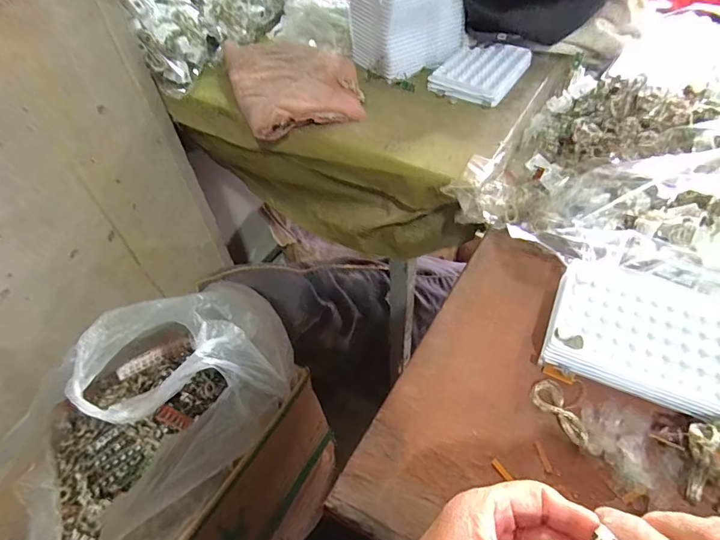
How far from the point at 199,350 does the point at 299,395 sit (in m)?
0.27

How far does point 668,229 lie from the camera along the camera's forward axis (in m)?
0.40

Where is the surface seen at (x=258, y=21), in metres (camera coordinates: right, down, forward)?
(-0.148, -0.361, 0.648)

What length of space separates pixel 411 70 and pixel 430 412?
0.45 metres

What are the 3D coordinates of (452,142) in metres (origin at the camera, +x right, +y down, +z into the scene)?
(0.104, -0.144, 0.500)

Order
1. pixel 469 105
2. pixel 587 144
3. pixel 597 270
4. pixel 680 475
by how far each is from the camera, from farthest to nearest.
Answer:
pixel 469 105 → pixel 587 144 → pixel 597 270 → pixel 680 475

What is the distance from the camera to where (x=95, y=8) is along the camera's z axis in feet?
1.62

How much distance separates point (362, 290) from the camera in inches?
34.04

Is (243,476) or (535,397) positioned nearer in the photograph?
(535,397)

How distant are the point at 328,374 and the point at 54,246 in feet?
1.61

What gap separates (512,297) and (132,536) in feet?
1.55

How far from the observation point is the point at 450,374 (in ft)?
1.18

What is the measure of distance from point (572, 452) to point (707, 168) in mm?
321

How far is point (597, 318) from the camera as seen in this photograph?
355 millimetres

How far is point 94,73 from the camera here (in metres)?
0.52

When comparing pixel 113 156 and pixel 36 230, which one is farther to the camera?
pixel 113 156

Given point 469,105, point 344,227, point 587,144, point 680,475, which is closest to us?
point 680,475

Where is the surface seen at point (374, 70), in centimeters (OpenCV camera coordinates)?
(1.8, -25.9, 57.8)

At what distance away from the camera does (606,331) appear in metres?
0.35

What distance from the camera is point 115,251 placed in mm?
613

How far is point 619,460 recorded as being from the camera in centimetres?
31.0

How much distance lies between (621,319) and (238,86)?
0.49 m

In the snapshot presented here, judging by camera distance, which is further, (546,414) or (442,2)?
(442,2)
